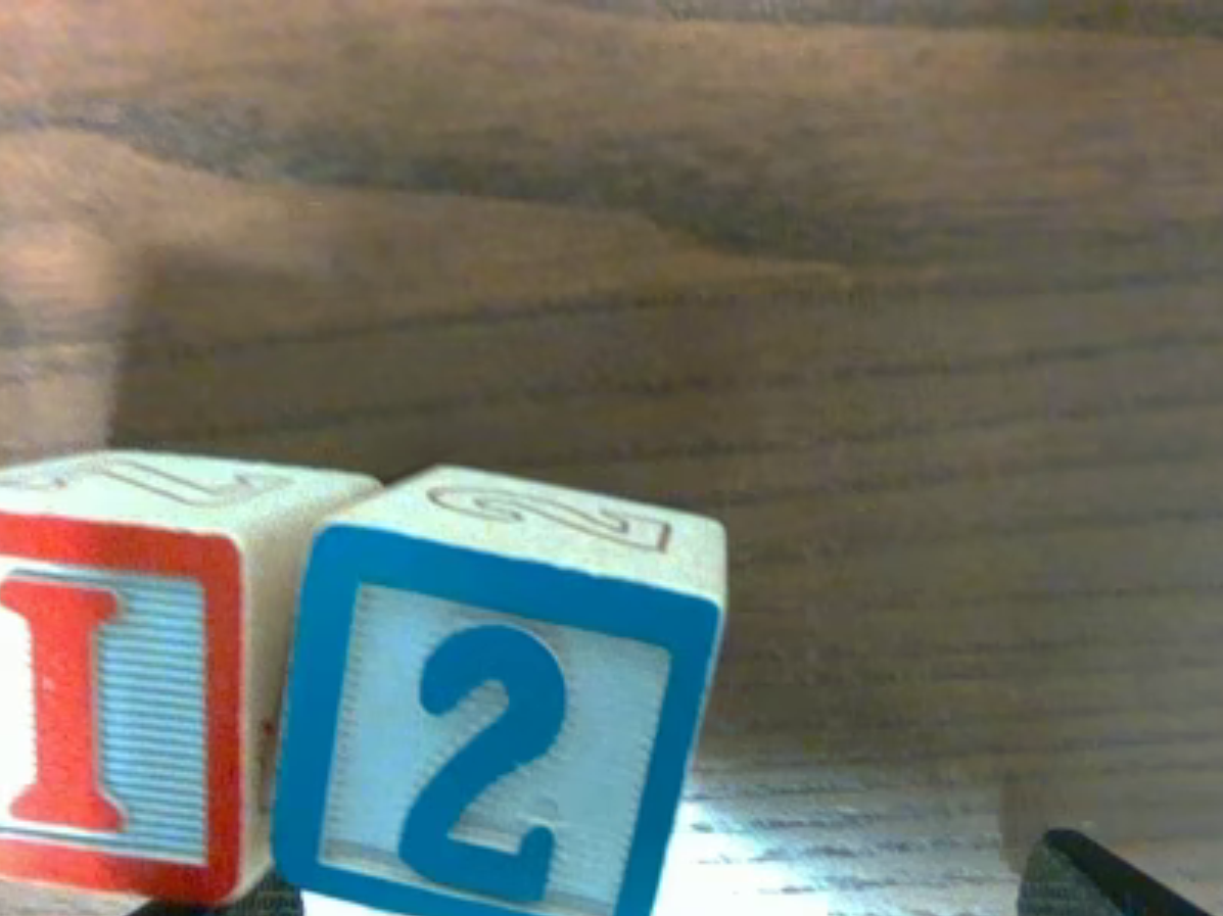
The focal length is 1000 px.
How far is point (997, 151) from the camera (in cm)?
8.9
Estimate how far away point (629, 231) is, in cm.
9.3
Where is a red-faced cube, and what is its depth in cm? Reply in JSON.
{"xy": [81, 580], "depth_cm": 7.1}
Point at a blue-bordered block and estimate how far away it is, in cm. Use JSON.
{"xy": [510, 617], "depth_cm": 6.9}
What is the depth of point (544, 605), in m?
0.068
